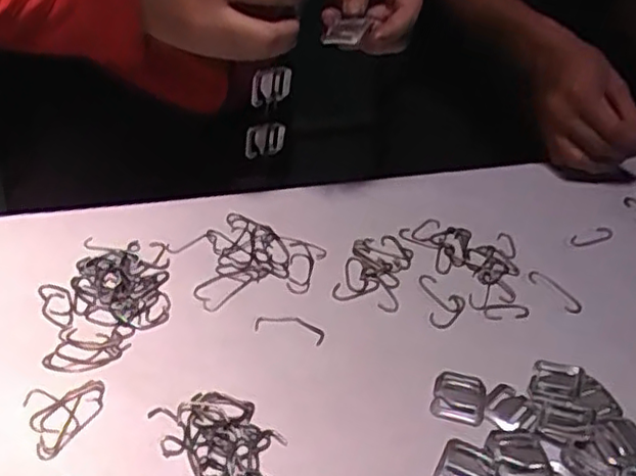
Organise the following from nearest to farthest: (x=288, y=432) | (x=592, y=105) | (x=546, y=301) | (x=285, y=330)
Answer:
(x=288, y=432) < (x=285, y=330) < (x=546, y=301) < (x=592, y=105)

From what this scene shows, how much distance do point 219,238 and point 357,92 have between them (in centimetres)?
60.2

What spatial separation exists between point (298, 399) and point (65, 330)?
151 mm

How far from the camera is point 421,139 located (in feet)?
3.333

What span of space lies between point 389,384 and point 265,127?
242 millimetres

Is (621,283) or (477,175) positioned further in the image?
(477,175)

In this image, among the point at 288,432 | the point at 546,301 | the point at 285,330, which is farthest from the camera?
the point at 546,301

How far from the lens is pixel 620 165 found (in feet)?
2.007

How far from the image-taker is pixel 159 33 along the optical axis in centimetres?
47.3

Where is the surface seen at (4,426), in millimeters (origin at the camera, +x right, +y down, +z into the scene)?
(-170, 102, 370)

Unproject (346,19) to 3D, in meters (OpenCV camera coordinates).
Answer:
(0.019, -0.145, 0.455)

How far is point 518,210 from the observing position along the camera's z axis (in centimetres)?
57.6

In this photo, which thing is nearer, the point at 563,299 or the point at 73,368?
the point at 73,368

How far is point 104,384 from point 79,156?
211mm

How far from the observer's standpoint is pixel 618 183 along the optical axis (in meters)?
0.620

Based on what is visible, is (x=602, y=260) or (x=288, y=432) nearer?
(x=288, y=432)

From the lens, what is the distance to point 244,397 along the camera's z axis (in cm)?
40.0

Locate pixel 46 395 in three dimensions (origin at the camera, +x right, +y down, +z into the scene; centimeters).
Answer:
(-15.3, 8.9, 38.4)

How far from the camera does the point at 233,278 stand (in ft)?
1.563

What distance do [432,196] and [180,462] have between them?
314 millimetres

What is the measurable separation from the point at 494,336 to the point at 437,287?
2.16 inches

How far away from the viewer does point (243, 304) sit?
46.3 cm

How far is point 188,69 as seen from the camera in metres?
0.530
